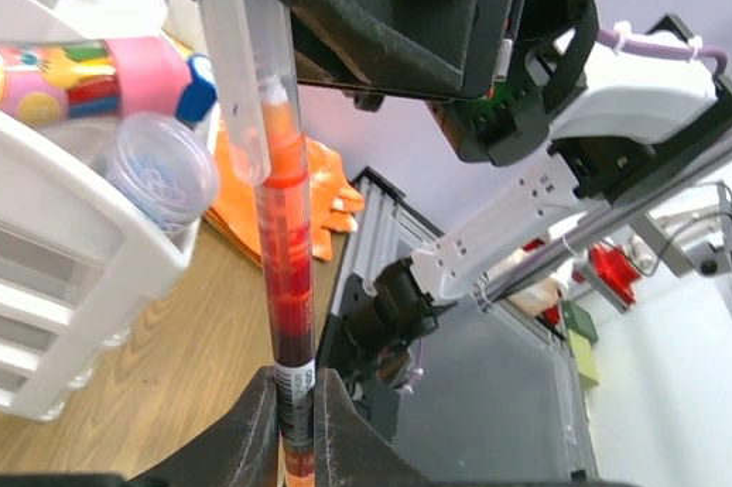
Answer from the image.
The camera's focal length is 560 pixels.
Robot, is the white organiser @ (13, 266) under 12 cm from your finger tips?

no

